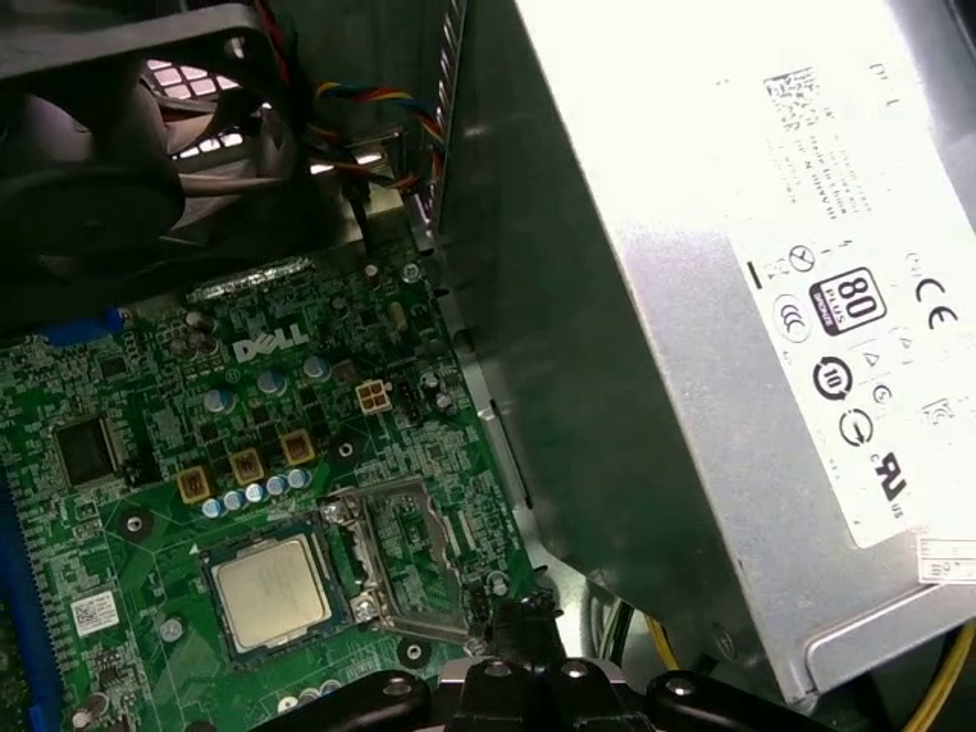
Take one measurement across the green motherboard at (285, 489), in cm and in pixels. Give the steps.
True size: about 15.9 cm
Edges: (31, 560), (484, 434)
Size in the image = sqrt((484 - 31)^2 + (560 - 434)^2) = 470 px
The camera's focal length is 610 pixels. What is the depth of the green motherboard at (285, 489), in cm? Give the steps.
Distance = focal length * true size / size in the image = 610 * 15.9 / 470 = 20.6 cm
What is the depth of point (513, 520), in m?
0.224
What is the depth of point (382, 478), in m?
0.219
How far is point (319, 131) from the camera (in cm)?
17.5
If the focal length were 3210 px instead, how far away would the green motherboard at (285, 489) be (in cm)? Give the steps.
Distance = focal length * true size / size in the image = 3210 * 15.9 / 470 = 108.6 cm
